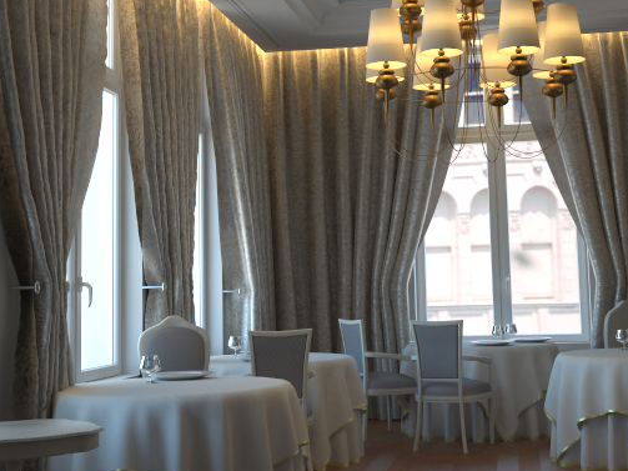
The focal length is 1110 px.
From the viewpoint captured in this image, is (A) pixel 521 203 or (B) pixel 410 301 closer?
(B) pixel 410 301

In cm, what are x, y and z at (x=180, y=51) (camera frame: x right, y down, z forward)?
(-115, -158, 946)

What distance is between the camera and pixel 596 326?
11.4 meters

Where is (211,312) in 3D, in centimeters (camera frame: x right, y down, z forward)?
(-102, 77, 1119)

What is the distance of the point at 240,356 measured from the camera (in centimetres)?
905

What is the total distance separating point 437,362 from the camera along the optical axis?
31.5 ft

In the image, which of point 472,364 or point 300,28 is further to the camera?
point 300,28

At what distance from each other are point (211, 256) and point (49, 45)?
478 cm

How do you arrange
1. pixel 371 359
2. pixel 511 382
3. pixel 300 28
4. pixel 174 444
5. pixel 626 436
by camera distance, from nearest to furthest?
1. pixel 174 444
2. pixel 626 436
3. pixel 511 382
4. pixel 300 28
5. pixel 371 359

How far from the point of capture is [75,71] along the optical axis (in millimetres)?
7142

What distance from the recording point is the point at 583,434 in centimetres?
843

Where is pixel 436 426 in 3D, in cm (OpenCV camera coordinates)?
(114, 176, 1042)

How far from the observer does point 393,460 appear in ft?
30.0

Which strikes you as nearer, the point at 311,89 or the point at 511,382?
the point at 511,382

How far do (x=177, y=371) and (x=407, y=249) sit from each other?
4831mm

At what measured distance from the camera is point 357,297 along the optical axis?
39.2 feet

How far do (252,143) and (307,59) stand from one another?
142 centimetres

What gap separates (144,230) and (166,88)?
1.20 m

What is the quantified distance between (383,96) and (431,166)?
4687mm

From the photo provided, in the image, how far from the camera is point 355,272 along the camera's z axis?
11977mm

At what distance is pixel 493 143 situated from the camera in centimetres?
1230

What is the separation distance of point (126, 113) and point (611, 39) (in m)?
5.81

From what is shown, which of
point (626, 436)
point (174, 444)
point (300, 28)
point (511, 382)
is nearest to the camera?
point (174, 444)
